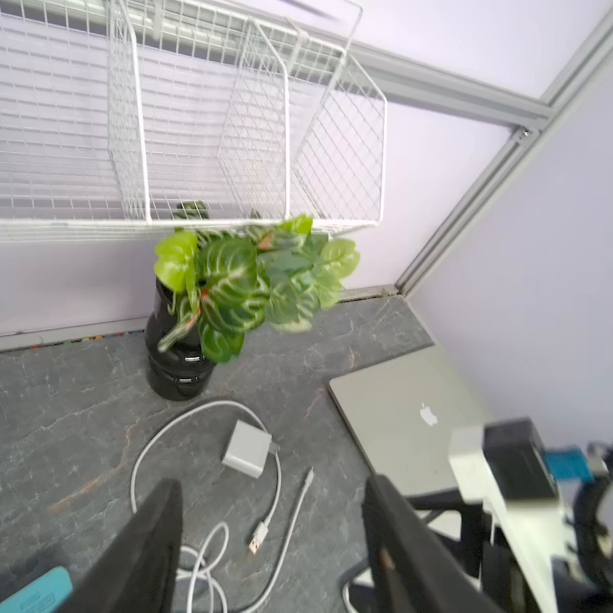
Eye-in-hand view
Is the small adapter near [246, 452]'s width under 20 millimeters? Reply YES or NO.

NO

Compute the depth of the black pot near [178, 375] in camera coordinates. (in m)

approximately 0.43 meters

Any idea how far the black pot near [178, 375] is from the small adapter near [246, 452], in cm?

approximately 13 centimeters

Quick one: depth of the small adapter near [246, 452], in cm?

approximately 44 centimeters

